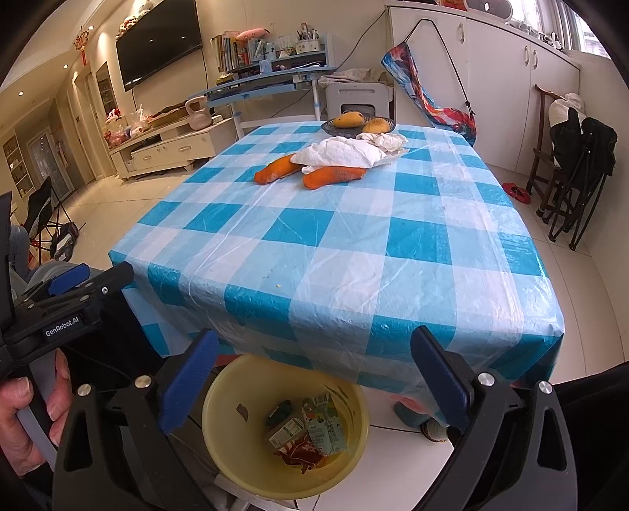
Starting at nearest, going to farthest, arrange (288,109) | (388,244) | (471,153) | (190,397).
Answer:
(190,397)
(388,244)
(471,153)
(288,109)

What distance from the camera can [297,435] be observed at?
37.0 cm

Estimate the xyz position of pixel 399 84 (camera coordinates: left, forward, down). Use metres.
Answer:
(-0.417, 0.893, -0.881)

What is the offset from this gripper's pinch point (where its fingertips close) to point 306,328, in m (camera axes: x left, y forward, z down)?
(0.007, 0.030, 0.007)

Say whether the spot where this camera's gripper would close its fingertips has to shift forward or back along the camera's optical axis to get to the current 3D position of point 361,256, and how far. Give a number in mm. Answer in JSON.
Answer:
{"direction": "forward", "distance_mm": 54}

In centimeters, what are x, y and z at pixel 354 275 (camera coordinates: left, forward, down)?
(-2.8, 17.0, 0.8)

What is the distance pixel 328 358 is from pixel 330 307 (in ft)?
0.177

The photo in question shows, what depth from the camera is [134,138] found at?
149.9cm

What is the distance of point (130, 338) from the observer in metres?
0.255

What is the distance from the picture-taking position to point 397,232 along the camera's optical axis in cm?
19.9

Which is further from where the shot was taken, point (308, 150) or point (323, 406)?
point (323, 406)

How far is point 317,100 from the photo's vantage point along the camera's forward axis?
1.141 meters

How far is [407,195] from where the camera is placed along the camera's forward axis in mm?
243

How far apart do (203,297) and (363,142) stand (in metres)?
0.253

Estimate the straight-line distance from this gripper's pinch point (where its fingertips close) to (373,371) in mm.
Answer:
83

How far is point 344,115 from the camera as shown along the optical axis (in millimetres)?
428

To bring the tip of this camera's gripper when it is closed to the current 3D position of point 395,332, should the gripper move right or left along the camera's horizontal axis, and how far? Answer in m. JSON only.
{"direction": "right", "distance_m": 0.049}

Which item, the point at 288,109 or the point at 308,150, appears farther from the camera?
the point at 288,109

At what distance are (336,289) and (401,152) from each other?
0.802 ft

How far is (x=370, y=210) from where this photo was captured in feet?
0.746

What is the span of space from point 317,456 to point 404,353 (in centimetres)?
35.9

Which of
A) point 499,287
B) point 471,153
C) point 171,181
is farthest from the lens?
point 171,181

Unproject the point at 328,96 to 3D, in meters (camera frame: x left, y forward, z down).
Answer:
(-0.078, 1.097, -0.920)

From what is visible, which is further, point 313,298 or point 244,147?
point 244,147

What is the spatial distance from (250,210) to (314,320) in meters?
0.154

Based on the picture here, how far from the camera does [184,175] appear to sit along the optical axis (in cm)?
155.0

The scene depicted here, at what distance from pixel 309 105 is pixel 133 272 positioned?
5.130 ft
